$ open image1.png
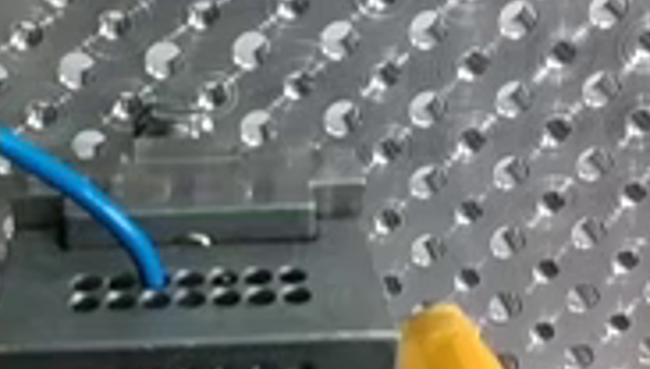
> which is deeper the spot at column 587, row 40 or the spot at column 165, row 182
The spot at column 587, row 40
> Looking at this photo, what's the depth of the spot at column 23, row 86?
Roughly 23.8 centimeters
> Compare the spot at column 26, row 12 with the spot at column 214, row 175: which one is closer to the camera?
The spot at column 214, row 175
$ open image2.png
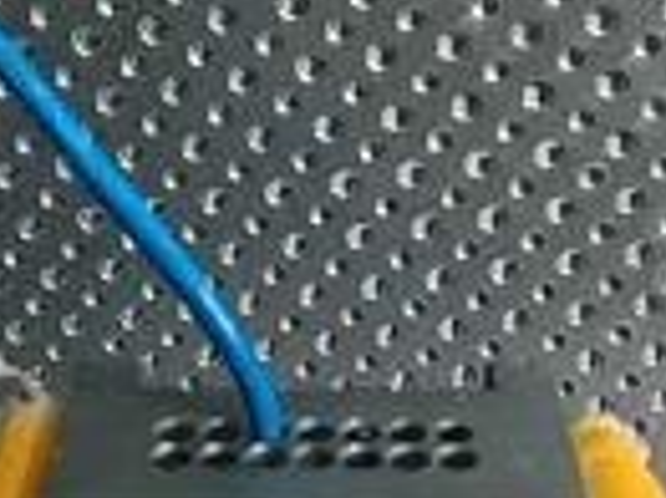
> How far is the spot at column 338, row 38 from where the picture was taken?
Roughly 42.1 centimeters
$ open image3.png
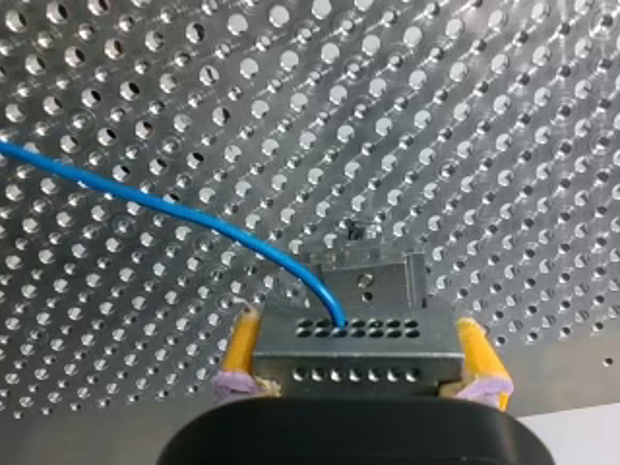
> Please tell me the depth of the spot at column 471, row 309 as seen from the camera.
Roughly 34.9 centimeters
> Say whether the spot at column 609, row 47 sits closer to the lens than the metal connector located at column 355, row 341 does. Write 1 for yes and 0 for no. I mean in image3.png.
0
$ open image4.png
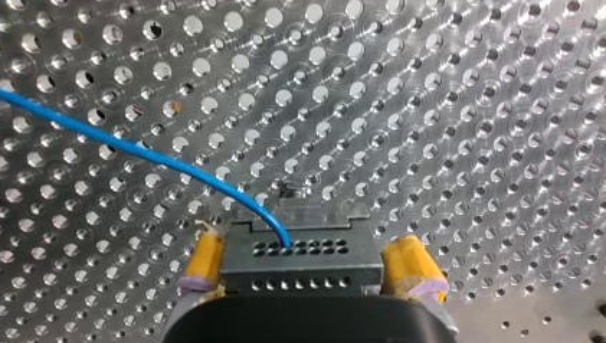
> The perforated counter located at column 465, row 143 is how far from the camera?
Roughly 25.0 centimeters
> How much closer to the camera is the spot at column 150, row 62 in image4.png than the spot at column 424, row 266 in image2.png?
24.2 centimeters
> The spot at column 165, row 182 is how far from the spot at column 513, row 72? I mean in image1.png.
Roughly 15.4 centimeters
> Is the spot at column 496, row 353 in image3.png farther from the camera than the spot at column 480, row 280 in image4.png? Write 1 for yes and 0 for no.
1
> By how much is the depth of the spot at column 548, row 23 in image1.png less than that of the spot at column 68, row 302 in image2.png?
23.7 centimeters
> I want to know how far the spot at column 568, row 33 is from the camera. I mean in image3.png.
Roughly 27.4 centimeters
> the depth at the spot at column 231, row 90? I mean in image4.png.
Roughly 23.1 centimeters
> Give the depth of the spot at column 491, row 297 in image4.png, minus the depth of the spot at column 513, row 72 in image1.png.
4.0 centimeters
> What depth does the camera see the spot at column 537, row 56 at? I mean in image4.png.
Roughly 23.0 centimeters
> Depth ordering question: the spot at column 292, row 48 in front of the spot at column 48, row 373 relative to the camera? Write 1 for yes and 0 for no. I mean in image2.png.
1
